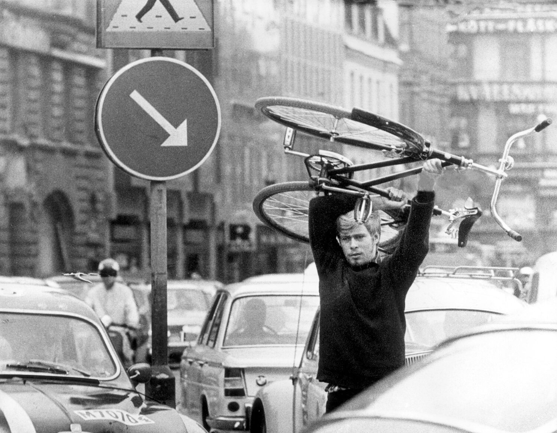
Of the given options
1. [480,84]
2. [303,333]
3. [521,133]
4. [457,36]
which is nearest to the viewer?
[521,133]

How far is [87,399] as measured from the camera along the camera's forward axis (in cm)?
1197

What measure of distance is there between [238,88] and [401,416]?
179 ft

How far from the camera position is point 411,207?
9824 mm

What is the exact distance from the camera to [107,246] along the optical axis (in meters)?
68.7

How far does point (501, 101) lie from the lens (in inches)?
1401

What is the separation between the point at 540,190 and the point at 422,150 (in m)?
17.5

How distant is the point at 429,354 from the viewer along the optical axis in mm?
7751

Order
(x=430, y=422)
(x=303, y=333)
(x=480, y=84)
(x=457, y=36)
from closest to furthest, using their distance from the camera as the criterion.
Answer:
(x=430, y=422)
(x=303, y=333)
(x=457, y=36)
(x=480, y=84)

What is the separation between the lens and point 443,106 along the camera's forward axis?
39622mm

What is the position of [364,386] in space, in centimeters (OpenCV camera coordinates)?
(33, 64, 1006)

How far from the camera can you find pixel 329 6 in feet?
205

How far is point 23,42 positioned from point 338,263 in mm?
58090

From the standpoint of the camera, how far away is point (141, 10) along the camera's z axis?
14.7 m

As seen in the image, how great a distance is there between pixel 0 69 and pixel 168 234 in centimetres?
861

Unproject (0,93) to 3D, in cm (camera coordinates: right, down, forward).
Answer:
(-695, -309, 6689)

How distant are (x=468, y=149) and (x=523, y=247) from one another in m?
8.49

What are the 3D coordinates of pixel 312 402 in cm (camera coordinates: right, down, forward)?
(17, 91, 1312)

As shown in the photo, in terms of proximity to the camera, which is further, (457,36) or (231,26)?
(231,26)

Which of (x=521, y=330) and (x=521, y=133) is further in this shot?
(x=521, y=133)

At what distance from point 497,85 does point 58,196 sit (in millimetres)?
32298

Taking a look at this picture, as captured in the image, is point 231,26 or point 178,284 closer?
point 178,284

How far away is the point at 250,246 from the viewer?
2277 inches
